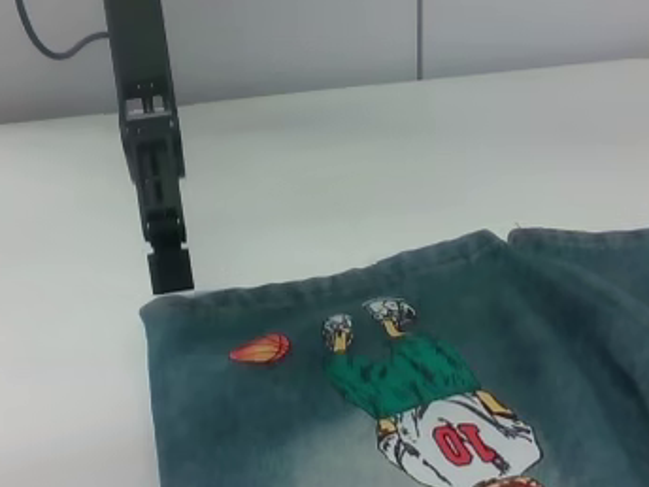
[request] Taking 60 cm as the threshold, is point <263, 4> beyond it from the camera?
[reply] yes
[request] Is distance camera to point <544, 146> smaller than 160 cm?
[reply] yes
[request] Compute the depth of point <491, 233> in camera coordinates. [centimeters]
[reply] 61.3
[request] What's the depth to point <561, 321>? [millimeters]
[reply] 529
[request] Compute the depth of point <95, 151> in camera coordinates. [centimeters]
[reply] 77.9
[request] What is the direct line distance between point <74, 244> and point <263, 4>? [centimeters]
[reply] 29.2
